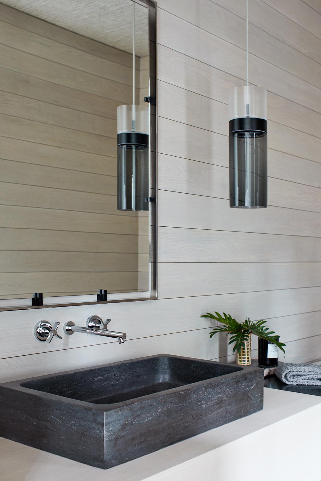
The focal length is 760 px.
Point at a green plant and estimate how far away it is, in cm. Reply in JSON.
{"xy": [242, 330], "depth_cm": 257.2}
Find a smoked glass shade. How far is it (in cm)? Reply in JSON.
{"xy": [248, 148], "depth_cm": 246.6}
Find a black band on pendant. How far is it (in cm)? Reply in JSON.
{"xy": [248, 124], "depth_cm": 244.3}
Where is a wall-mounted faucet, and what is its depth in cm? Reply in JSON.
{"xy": [94, 328], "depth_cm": 221.8}
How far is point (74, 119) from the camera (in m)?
2.250
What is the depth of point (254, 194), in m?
2.456
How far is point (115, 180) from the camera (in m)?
2.331
